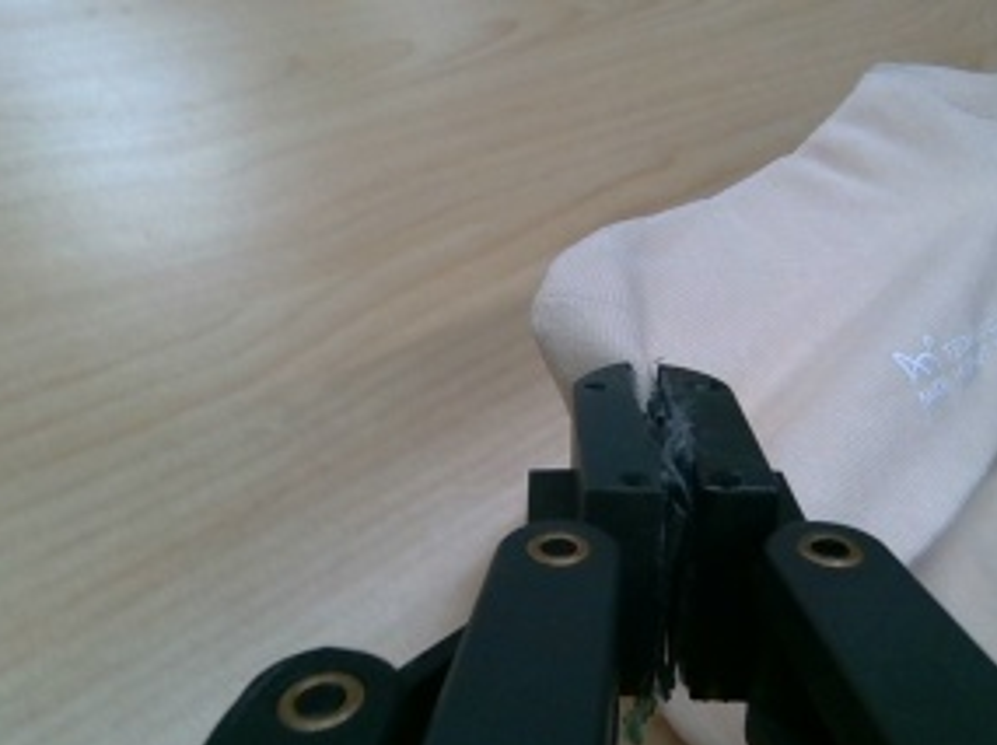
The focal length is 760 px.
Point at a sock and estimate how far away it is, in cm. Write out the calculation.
Location: (886, 281)
Endpoints: (786, 158), (975, 481)
Size in pixels = √((975 − 786)² + (481 − 158)²) = 374 px
Physical size ≈ 8.0 cm
Depth = focal length × physical size / size in pixels = 760 × 8.0 / 374 = 16.3 cm
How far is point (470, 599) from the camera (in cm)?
15.6
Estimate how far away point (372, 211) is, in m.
0.217
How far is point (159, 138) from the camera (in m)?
0.214
